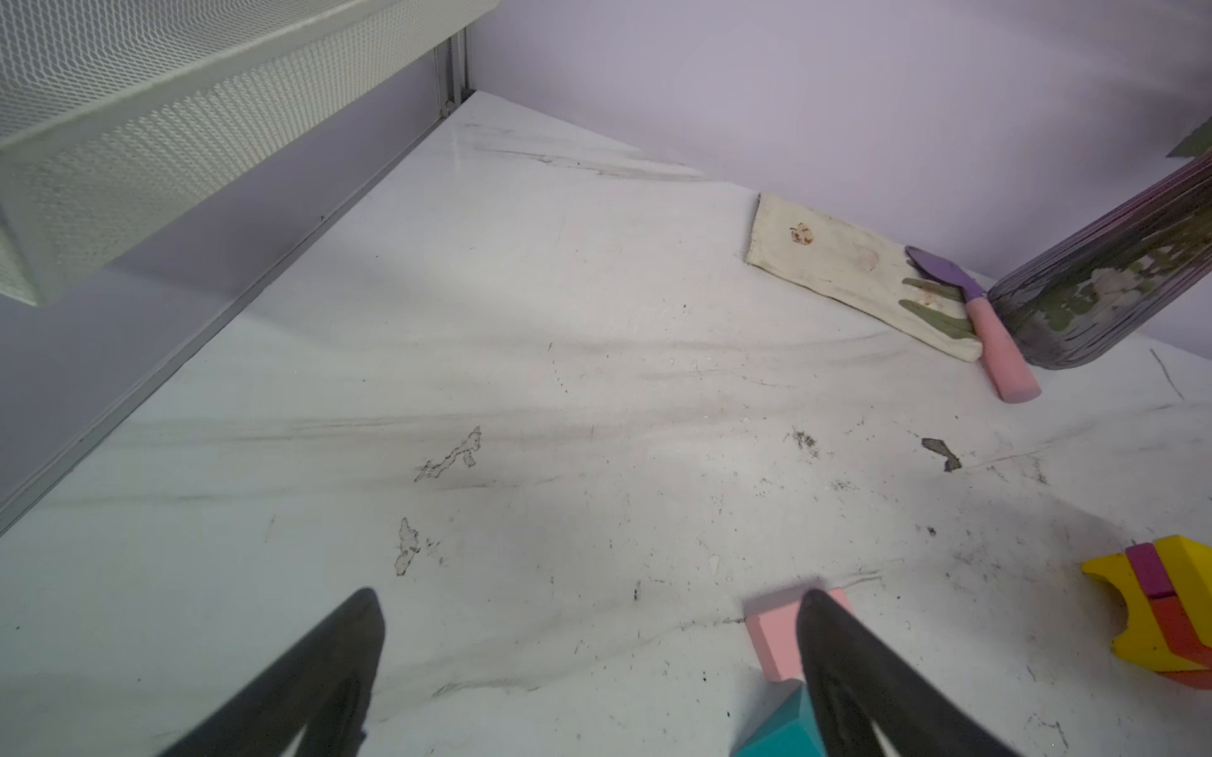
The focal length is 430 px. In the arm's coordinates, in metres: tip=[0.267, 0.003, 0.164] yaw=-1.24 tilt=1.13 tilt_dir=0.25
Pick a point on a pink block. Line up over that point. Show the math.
Pink block: pixel (772, 626)
Where the gripper would land: (535, 679)
Error right in the image: about 0.125 m
Error up in the image: about 0.023 m
Image right, in the arm's axes = (cos(yaw), sin(yaw)) = (cos(-1.24), sin(-1.24)) = (0.325, -0.946)
Image up, in the arm's axes = (-sin(yaw), cos(yaw)) = (0.946, 0.325)
Move = error right * image right + error up * image up = 0.125 * (0.325, -0.946) + 0.023 * (0.946, 0.325) = (0.062, -0.111) m
Target = tip + move = (0.267, 0.003) + (0.062, -0.111) = (0.329, -0.108) m
Distance to move = sqrt(0.062^2 + (-0.111)^2) = 0.127 m
Already lined up (within 0.02 m)? 0.127 >= 0.02, so no
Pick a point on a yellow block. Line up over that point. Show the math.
Yellow block: pixel (1100, 569)
Where the gripper would land: (535, 679)
Error right in the image: about 0.387 m
Error up in the image: about 0.062 m
Image right, in the arm's axes = (cos(yaw), sin(yaw)) = (cos(-1.24), sin(-1.24)) = (0.325, -0.946)
Image up, in the arm's axes = (-sin(yaw), cos(yaw)) = (0.946, 0.325)
Move = error right * image right + error up * image up = 0.387 * (0.325, -0.946) + 0.062 * (0.946, 0.325) = (0.184, -0.346) m
Target = tip + move = (0.267, 0.003) + (0.184, -0.346) = (0.451, -0.343) m
Distance to move = sqrt(0.184^2 + (-0.346)^2) = 0.392 m
Already lined up (within 0.02 m)? 0.392 >= 0.02, so no
